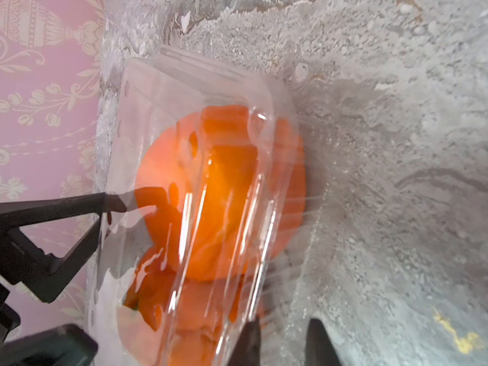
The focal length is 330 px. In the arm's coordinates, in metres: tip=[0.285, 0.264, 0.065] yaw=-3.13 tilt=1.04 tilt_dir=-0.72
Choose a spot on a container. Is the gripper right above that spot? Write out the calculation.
Container: at (200, 257)
Spot straight below the gripper: (391, 306)
Offset right in the picture ~ -0.049 m
Offset up in the picture ~ 0.016 m
Picture right, in the arm's axes = (cos(yaw), sin(yaw)) = (cos(-3.13), sin(-3.13)) = (-1.000, -0.012)
Picture up, in the arm's axes = (-sin(yaw), cos(yaw)) = (0.012, -1.000)
Move = offset right * picture right + offset up * picture up = -0.049 * (-1.000, -0.012) + 0.016 * (0.012, -1.000) = (0.049, -0.015) m
New position = tip + move = (0.285, 0.264) + (0.049, -0.015) = (0.334, 0.249) m
Length of the move = sqrt(0.049**2 + (-0.015)**2) = 0.051 m
Lined up (within 0.02 m)? 0.051 >= 0.02, so no
